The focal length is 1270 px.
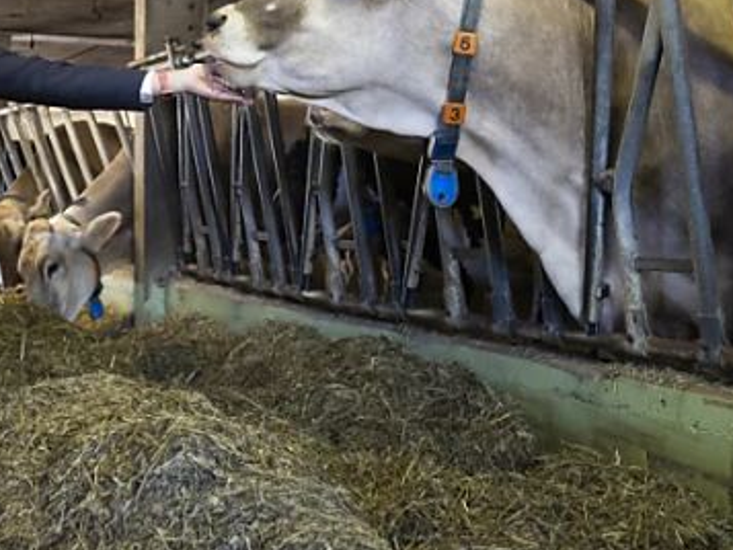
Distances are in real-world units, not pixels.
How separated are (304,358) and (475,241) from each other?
1694mm

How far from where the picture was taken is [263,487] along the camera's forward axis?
93.9 inches

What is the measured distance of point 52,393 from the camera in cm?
305

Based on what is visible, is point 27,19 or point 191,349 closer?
point 191,349

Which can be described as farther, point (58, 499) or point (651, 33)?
point (651, 33)

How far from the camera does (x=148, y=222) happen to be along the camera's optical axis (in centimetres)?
739

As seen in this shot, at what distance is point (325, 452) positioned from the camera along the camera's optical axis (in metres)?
3.28

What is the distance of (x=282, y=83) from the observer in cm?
389

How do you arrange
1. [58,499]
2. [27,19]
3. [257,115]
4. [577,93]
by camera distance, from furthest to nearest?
[27,19] → [257,115] → [577,93] → [58,499]

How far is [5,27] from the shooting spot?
1468 centimetres

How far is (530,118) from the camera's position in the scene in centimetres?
400

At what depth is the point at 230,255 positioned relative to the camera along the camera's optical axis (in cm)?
664

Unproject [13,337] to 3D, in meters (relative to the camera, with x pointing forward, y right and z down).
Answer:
(4.88, -1.39, 0.25)

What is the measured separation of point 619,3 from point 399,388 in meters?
1.41

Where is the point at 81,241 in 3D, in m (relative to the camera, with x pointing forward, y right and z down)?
(7.62, -1.74, -0.21)

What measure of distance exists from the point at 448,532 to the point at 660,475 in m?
0.81

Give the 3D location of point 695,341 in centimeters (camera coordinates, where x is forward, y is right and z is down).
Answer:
(377, 91, 19)

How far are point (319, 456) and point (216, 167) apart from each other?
392 centimetres

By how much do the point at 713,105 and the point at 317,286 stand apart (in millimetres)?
3161

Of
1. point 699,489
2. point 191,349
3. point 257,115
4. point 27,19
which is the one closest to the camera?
point 699,489

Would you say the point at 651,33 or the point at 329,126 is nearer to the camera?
the point at 651,33

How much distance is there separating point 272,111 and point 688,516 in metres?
3.30

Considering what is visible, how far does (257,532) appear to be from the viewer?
2243 mm
